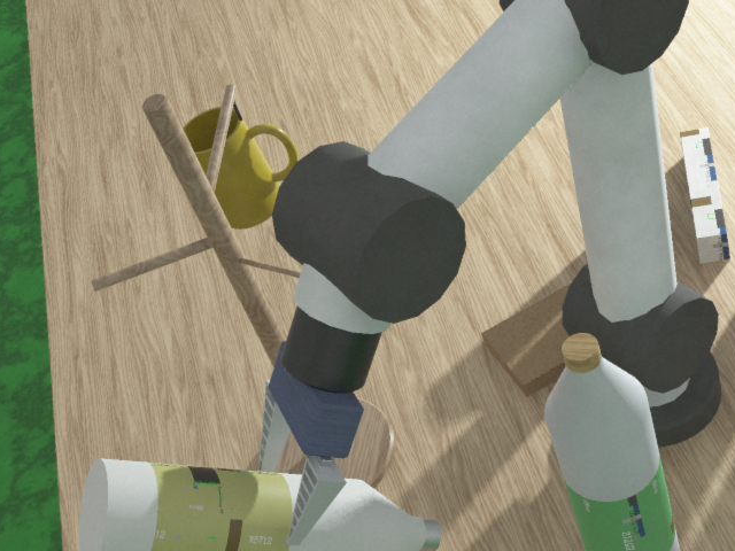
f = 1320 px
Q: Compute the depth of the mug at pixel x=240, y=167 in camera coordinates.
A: 4.3 feet
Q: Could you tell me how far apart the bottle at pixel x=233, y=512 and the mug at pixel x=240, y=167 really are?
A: 1.3 feet
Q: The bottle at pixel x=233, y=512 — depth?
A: 3.5 feet
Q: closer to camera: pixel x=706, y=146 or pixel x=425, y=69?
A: Pixel x=706, y=146
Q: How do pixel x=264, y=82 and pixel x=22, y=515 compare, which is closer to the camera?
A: Pixel x=264, y=82
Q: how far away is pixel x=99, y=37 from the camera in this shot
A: 7.5 feet
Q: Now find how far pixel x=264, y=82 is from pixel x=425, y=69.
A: 0.9 feet
